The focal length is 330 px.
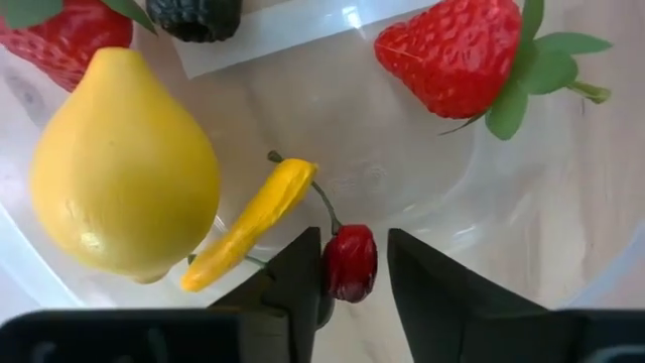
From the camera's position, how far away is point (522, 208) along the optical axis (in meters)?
0.128

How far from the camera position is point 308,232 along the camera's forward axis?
100 millimetres

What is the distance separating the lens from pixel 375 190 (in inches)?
4.79

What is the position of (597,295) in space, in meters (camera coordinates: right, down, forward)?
(0.128, 0.052, 0.152)

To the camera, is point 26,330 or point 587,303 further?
point 587,303

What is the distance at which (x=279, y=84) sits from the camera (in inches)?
4.18

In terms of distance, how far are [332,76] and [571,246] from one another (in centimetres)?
12.5

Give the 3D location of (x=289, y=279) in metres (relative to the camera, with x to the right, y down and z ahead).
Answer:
(-0.008, 0.020, 0.069)

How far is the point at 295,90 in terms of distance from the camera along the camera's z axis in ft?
0.352

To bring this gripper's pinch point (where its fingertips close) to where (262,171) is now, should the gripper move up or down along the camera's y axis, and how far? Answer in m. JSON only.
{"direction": "up", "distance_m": 0.024}

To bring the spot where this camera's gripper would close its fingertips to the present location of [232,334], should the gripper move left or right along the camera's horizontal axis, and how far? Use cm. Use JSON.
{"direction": "left", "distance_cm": 2.0}

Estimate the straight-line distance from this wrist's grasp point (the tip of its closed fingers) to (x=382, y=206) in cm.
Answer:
2.1

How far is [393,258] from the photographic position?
0.312ft

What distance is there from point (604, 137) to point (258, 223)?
12.9 cm

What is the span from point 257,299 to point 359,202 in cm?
6.9

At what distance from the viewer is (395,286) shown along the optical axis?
0.095 meters

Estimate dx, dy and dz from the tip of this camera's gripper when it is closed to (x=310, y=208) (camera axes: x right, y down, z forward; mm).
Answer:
(-16, -10, 12)

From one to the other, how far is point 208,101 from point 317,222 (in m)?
0.057

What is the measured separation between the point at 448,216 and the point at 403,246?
4.7cm

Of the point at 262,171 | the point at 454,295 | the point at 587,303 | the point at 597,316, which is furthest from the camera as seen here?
the point at 587,303

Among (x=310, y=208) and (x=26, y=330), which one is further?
(x=310, y=208)

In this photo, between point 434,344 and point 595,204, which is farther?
point 595,204

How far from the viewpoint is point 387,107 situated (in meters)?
0.111

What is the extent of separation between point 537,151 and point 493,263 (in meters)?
0.048

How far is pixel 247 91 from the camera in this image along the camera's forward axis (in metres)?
0.107

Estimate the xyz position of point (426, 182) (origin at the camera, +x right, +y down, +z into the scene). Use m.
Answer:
(0.038, -0.001, 0.123)

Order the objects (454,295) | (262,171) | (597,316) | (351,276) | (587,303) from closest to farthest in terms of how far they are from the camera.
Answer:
(597,316), (454,295), (351,276), (262,171), (587,303)
